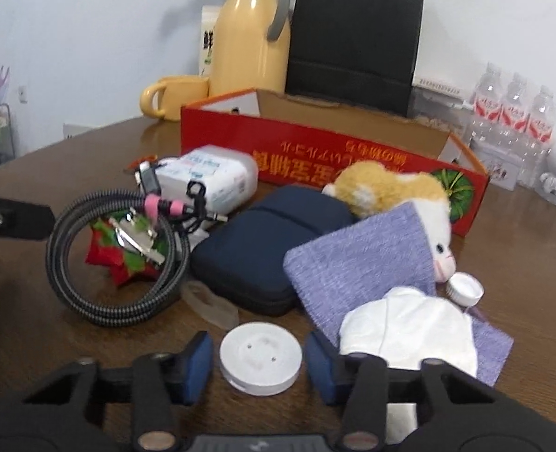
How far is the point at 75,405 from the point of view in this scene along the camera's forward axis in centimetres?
5.8

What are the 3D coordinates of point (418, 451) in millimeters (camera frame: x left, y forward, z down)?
(-26, 48, 39)

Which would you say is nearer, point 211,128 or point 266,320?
point 266,320

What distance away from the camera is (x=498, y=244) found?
332 mm

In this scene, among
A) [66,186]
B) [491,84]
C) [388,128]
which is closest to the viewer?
[66,186]

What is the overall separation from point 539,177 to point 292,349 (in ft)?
2.407

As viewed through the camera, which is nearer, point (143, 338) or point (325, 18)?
point (143, 338)

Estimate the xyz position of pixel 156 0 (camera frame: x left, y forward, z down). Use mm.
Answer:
(345, 828, -684)

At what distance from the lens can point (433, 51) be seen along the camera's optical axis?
2.061ft

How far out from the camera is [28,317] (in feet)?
0.540

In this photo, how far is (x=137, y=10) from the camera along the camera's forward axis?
0.867 m

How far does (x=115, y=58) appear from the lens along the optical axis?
0.970 m

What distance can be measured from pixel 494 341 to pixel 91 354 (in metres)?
0.236

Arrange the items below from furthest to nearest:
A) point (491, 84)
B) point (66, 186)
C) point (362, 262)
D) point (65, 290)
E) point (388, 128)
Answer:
point (491, 84)
point (388, 128)
point (66, 186)
point (362, 262)
point (65, 290)

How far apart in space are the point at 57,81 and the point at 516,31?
60.09 inches

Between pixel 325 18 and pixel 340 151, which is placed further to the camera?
pixel 325 18

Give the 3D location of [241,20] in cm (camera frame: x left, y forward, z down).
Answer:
(5.7, 51.9, -35.6)

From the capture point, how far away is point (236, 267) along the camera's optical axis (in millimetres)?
194

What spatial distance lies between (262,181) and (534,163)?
60.1 cm

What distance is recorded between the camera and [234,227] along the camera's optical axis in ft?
0.738

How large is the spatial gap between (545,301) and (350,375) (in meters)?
0.278

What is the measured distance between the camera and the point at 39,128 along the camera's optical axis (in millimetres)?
1280

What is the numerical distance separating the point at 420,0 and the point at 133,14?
2.755 ft
